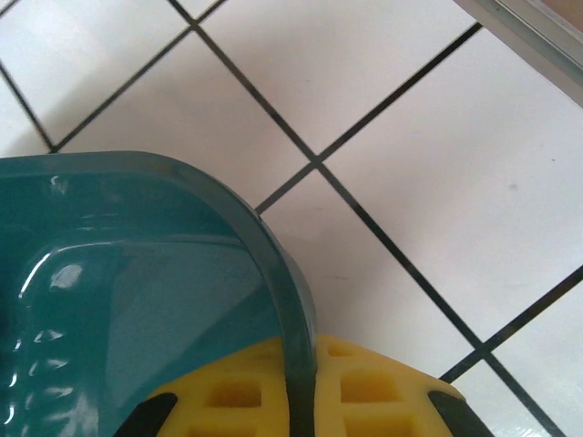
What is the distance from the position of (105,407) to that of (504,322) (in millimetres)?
168

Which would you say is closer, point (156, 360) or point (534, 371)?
point (534, 371)

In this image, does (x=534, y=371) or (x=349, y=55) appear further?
(x=349, y=55)

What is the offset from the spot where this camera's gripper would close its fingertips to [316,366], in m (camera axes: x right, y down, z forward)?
(0.003, -0.006, -0.021)

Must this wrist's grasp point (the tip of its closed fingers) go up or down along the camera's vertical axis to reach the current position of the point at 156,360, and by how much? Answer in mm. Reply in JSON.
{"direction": "down", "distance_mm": 24}

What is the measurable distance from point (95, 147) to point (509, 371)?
0.692ft

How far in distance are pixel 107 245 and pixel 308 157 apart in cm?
9.5

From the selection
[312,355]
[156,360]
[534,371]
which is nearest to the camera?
[312,355]

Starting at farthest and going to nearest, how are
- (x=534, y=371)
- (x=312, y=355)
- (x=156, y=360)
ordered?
(x=156, y=360) → (x=534, y=371) → (x=312, y=355)

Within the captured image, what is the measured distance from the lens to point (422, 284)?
142 millimetres

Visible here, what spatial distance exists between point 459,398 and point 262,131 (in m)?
0.134

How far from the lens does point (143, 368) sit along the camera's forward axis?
15.3 centimetres

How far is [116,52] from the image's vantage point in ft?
0.626

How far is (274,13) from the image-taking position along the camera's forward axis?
0.175m

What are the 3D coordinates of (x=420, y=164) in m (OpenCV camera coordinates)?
(0.054, -0.024, 0.149)

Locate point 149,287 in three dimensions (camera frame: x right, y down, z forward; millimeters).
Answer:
(-60, 28, 152)

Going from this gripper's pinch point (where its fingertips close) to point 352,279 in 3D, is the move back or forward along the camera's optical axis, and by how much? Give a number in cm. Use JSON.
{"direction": "forward", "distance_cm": 5.5}

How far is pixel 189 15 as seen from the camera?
18.5 cm

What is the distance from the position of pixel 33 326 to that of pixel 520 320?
20.4 cm

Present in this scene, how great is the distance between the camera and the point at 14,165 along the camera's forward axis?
114 mm

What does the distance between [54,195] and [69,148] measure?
77 millimetres

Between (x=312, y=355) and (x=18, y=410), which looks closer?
(x=312, y=355)

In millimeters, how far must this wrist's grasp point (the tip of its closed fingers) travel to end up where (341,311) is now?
57

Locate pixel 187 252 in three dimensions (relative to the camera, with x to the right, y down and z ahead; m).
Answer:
(-0.043, 0.012, 0.148)

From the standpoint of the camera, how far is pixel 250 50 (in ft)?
0.572

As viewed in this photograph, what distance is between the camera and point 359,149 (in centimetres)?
15.6

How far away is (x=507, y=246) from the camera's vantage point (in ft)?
0.452
